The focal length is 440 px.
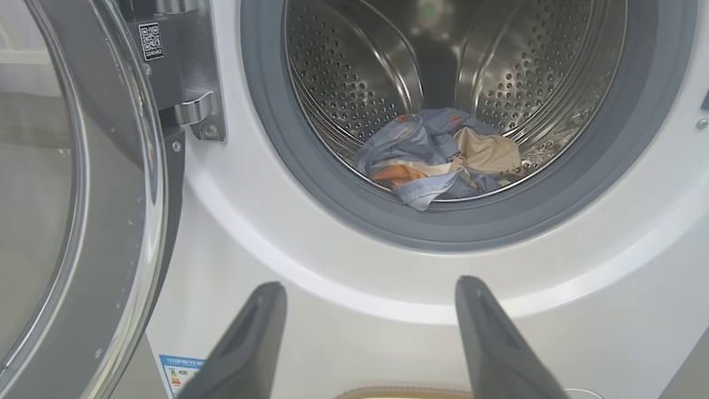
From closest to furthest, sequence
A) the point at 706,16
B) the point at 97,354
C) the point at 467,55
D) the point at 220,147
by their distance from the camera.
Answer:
the point at 97,354
the point at 706,16
the point at 220,147
the point at 467,55

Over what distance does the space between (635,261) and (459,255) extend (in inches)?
6.35

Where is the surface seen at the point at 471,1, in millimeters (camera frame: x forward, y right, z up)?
(659, 172, 289)

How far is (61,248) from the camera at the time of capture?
25.6 centimetres

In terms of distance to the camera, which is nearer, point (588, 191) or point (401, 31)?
point (588, 191)

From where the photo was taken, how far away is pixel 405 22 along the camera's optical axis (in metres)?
0.700

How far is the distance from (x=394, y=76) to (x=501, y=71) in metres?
0.171

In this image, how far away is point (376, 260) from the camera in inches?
17.01

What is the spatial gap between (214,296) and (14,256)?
238 mm

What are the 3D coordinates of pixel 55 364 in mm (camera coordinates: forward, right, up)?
(246, -169, -93)

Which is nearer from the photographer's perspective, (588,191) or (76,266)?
(76,266)

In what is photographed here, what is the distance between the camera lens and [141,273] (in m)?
0.233

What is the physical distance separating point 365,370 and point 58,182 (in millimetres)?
359

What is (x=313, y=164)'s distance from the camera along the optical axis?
39.7 cm

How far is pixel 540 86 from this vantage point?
1.991 feet

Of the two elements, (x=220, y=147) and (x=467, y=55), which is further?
(x=467, y=55)

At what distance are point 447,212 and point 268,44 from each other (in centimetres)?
22.7

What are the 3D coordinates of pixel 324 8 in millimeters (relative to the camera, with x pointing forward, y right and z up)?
(703, -45, 290)

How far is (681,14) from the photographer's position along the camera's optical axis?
0.966 ft

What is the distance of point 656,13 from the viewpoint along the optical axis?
0.982 ft

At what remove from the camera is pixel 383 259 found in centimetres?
43.1

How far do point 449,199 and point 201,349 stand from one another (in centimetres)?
33.2

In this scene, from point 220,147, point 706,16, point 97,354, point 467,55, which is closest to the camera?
point 97,354
